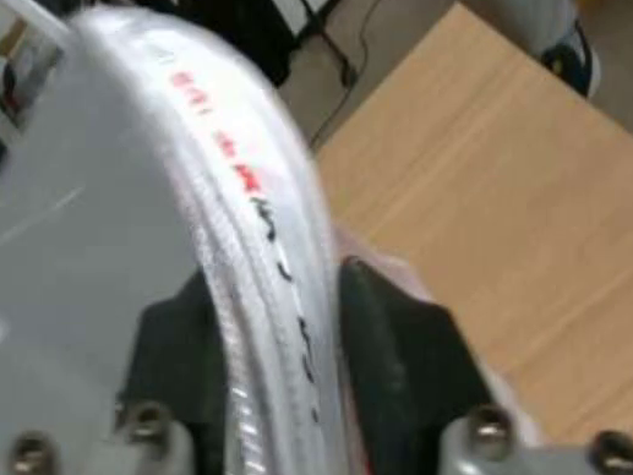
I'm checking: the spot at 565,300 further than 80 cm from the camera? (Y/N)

N.

